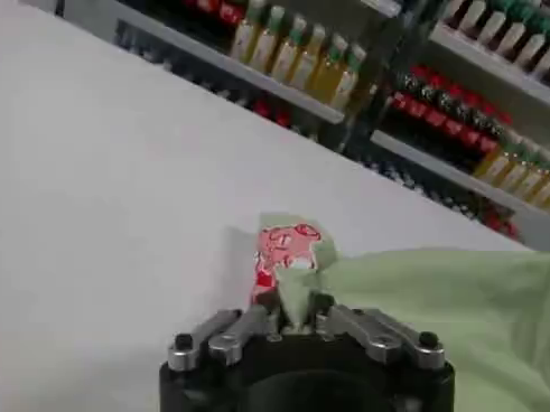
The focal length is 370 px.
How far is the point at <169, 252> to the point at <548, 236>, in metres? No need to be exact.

1.7

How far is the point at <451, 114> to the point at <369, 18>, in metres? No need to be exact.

0.5

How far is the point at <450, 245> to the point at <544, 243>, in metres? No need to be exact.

1.4

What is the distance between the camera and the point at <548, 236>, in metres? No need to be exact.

1.5

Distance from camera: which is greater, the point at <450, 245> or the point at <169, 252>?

point at <450, 245>

